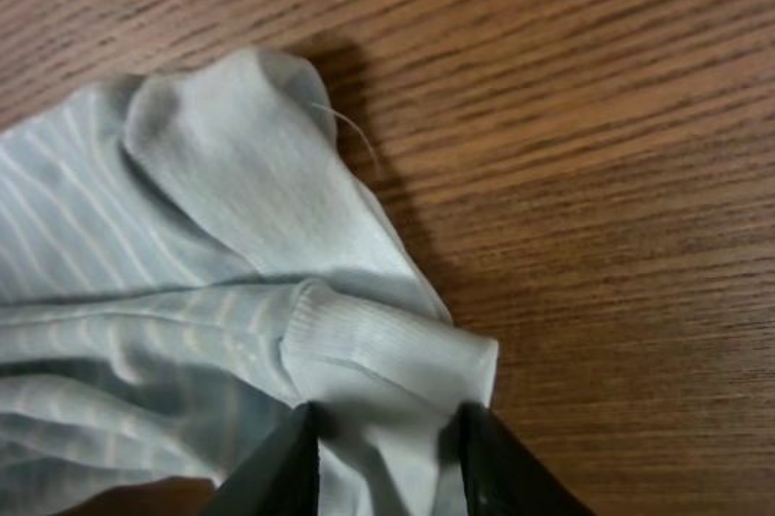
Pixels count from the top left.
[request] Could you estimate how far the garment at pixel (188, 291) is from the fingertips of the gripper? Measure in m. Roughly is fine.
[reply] 0.06
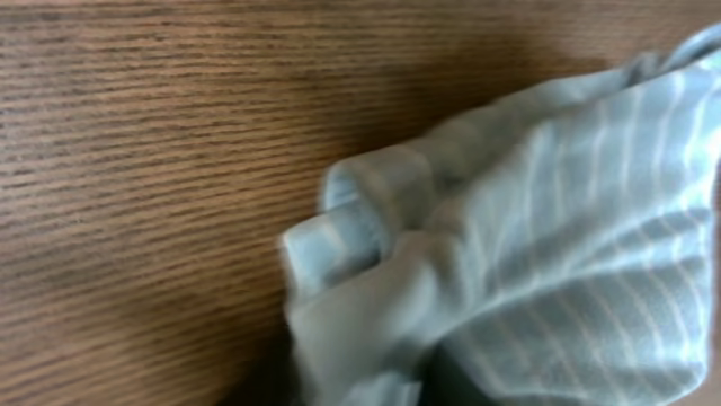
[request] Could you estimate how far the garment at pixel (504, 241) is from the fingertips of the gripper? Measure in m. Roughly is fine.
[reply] 0.05
